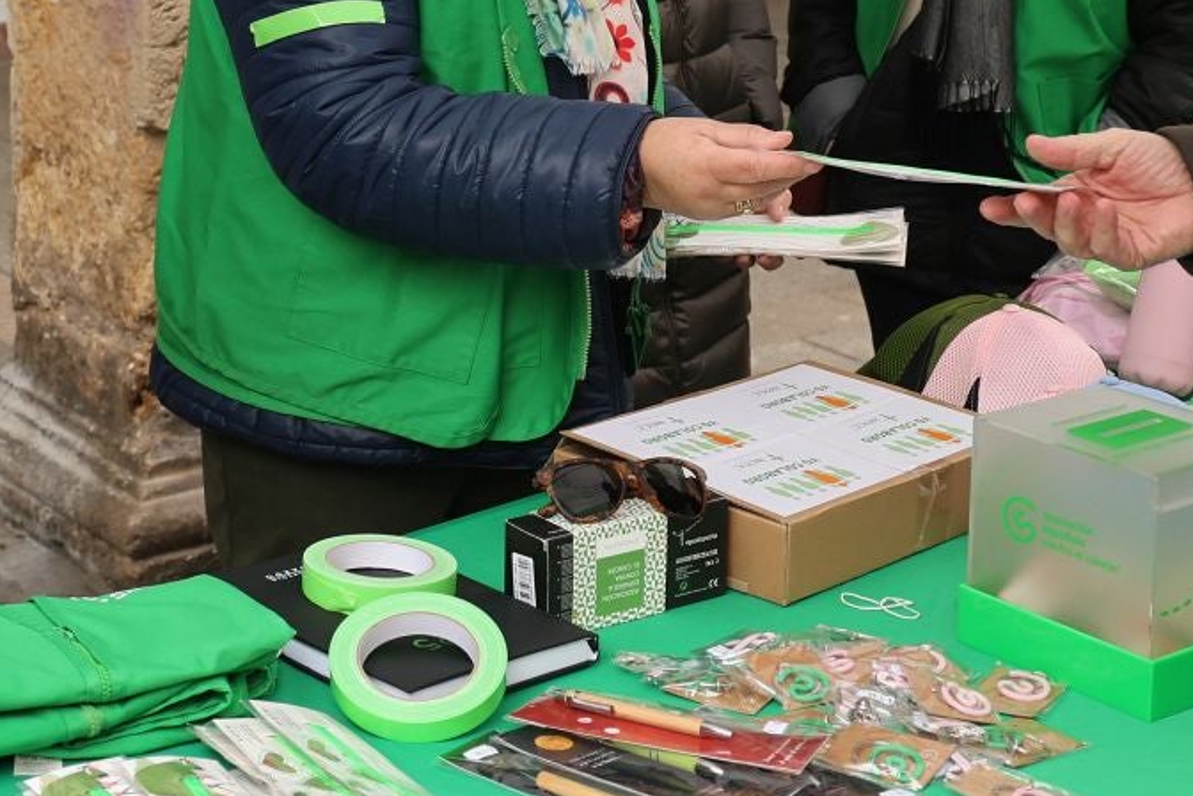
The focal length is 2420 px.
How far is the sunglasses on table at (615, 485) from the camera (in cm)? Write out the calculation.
Edges: (540, 486), (714, 495)
Physical size ≈ 17.6 cm
Apparent size = √((714 − 540)² + (495 − 486)²) = 174 px
Distance from the camera = focal length × physical size ÷ apparent size = 2420 × 17.6 ÷ 174 = 244.8 cm
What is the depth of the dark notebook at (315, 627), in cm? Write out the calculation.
Edges: (245, 593), (595, 634)
Physical size ≈ 32.7 cm
Apparent size = √((595 − 245)² + (634 − 593)²) = 352 px
Distance from the camera = focal length × physical size ÷ apparent size = 2420 × 32.7 ÷ 352 = 224.8 cm
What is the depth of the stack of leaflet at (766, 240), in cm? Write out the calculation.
Edges: (658, 237), (907, 237)
Physical size ≈ 24.6 cm
Apparent size = 907 − 658 = 249 px
Distance from the camera = focal length × physical size ÷ apparent size = 2420 × 24.6 ÷ 249 = 239.1 cm
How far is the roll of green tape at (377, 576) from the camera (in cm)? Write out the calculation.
Edges: (301, 583), (452, 554)
Physical size ≈ 15.0 cm
Apparent size = √((452 − 301)² + (583 − 554)²) = 154 px
Distance from the camera = focal length × physical size ÷ apparent size = 2420 × 15.0 ÷ 154 = 235.7 cm
